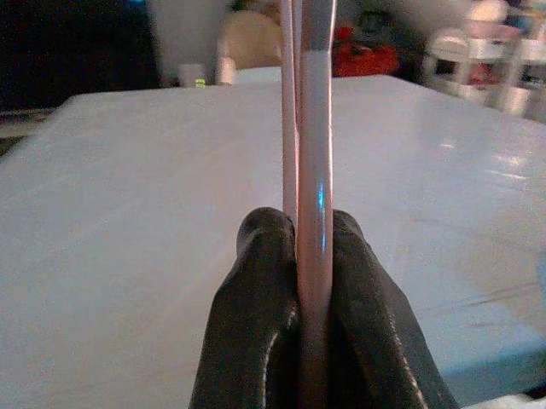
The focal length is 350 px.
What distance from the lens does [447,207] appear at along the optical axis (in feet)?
1.135

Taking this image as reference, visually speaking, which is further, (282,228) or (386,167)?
(386,167)

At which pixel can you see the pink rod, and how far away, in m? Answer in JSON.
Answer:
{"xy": [313, 153], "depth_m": 0.067}

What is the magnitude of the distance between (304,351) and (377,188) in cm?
33.3

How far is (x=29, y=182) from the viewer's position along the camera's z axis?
1.160ft

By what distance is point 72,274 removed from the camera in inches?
9.16

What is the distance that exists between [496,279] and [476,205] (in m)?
0.119

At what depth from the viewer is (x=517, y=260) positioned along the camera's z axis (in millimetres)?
274

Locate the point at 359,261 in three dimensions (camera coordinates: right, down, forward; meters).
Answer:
(0.016, 0.011, 0.067)

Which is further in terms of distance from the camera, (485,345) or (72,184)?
(72,184)

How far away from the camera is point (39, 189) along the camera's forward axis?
341 millimetres

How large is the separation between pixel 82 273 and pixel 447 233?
0.291 meters

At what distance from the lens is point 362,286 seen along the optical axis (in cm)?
6.1

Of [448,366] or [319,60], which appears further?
[448,366]

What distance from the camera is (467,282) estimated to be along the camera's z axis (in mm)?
248

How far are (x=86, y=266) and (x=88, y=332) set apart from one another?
0.063m

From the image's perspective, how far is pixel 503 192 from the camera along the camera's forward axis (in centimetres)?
38.3

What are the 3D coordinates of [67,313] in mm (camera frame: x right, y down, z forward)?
(-123, 66, 204)
